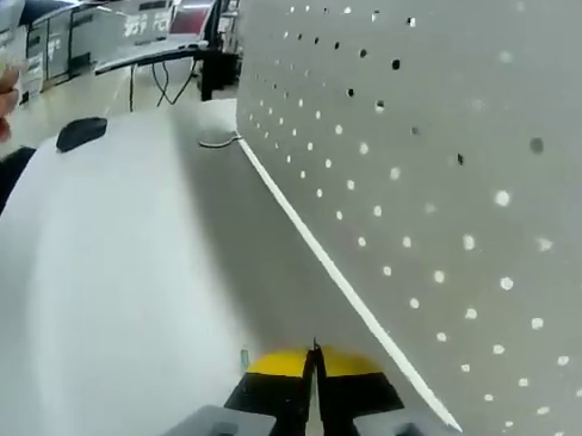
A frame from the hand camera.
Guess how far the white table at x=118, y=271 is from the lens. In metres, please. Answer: That's 0.161 metres.
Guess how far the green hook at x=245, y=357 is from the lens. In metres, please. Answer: That's 0.135 metres.
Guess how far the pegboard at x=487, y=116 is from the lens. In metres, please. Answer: That's 0.069 metres.
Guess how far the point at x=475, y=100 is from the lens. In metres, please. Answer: That's 0.072 metres.
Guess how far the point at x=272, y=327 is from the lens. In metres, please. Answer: That's 0.154 metres.
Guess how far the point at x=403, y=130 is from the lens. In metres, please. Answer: That's 0.109 metres.
